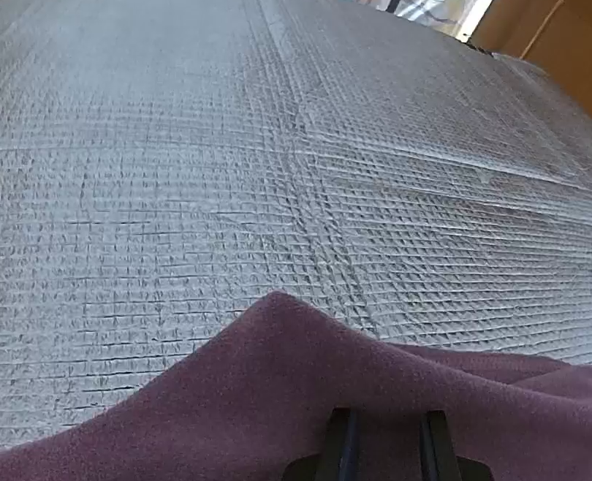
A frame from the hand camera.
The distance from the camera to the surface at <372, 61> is 13.3 inches.
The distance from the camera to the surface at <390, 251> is 7.3 inches.
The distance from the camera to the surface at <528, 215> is 9.7 inches.
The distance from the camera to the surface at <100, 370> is 4.7 inches.
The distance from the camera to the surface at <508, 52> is 58.7 inches.
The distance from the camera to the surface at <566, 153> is 13.9 inches.
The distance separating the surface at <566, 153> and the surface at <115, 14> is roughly 15.5 inches.
